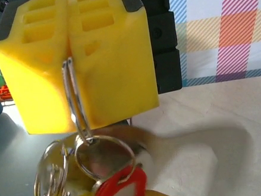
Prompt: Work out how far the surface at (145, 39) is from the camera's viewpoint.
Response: Roughly 7.0 cm

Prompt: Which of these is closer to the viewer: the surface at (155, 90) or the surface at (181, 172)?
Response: The surface at (155, 90)

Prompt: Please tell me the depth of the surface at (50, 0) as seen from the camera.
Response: Roughly 9.2 cm

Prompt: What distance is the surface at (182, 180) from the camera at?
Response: Roughly 43.1 cm

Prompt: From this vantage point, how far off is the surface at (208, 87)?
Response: Roughly 66.0 cm

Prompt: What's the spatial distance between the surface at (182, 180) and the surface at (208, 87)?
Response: Roughly 31.5 cm

